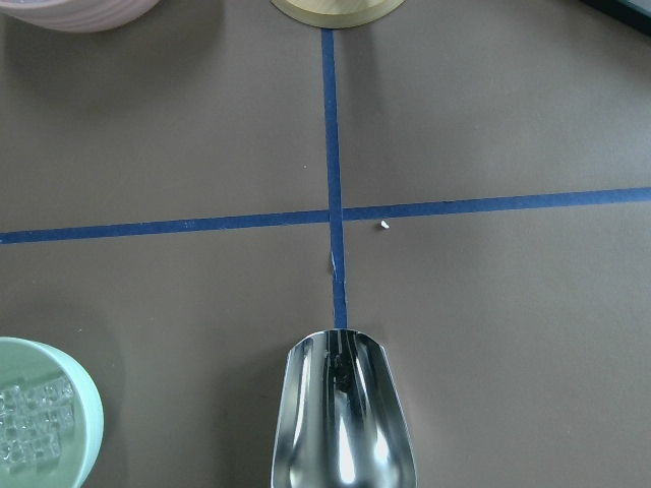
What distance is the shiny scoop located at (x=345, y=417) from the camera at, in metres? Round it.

approximately 0.33 metres

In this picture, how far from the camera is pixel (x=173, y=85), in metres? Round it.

approximately 0.40 metres

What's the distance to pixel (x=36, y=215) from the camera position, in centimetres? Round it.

approximately 40 centimetres

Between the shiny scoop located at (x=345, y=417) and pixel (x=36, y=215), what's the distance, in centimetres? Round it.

approximately 31 centimetres

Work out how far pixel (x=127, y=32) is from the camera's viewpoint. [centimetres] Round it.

approximately 41 centimetres

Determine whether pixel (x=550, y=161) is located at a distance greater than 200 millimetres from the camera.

yes

